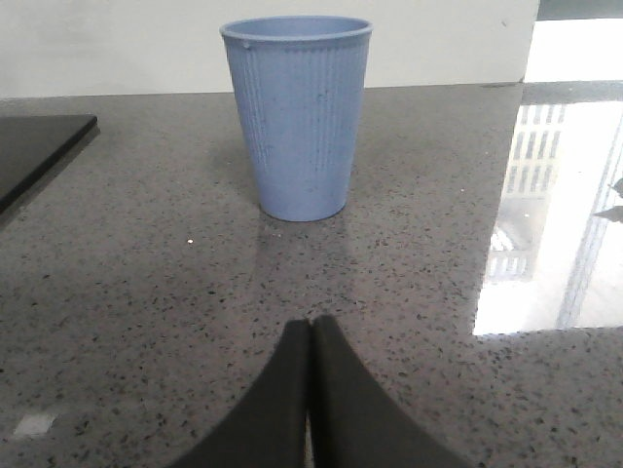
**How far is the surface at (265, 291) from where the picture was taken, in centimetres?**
23 centimetres.

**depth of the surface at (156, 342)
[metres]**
0.20 metres.

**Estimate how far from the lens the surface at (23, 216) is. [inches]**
12 inches.

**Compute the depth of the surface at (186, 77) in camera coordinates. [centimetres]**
54 centimetres.

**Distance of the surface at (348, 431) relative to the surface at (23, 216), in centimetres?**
30 centimetres.

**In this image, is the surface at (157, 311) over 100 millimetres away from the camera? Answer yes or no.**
Yes.

